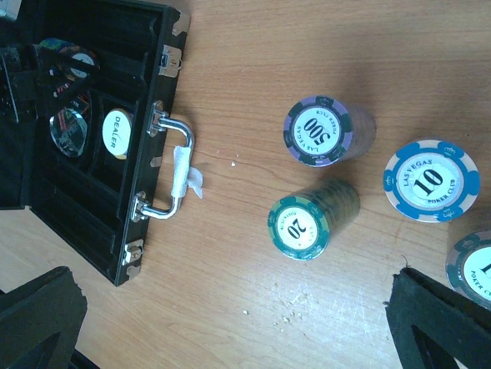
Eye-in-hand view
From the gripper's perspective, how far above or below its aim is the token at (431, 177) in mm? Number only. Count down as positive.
-1
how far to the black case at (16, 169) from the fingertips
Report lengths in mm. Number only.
446
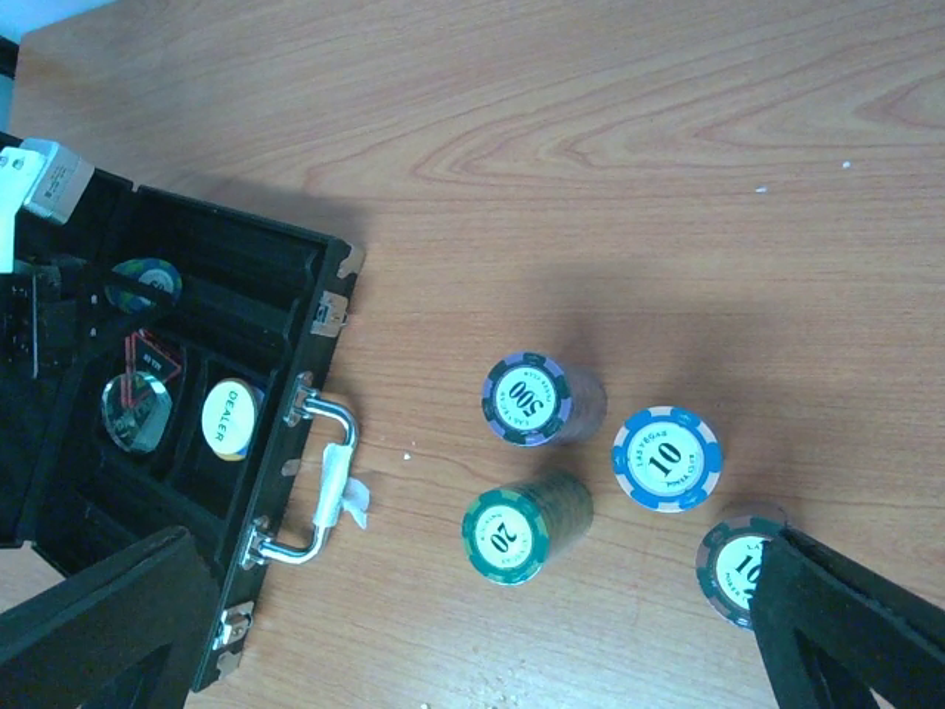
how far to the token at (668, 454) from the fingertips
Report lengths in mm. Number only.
143
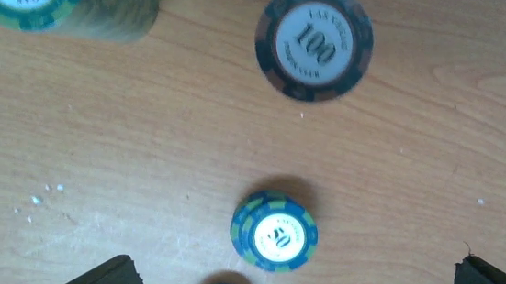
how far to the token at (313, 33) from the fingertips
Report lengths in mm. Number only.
75
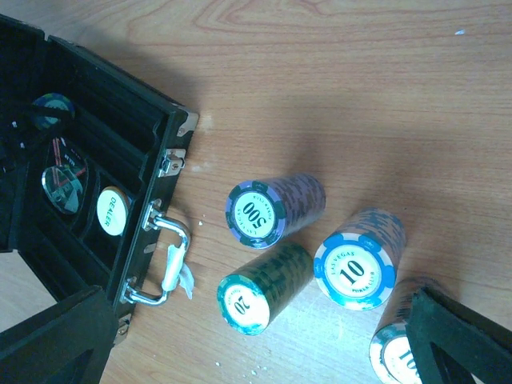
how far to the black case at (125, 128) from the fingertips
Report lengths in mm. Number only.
269
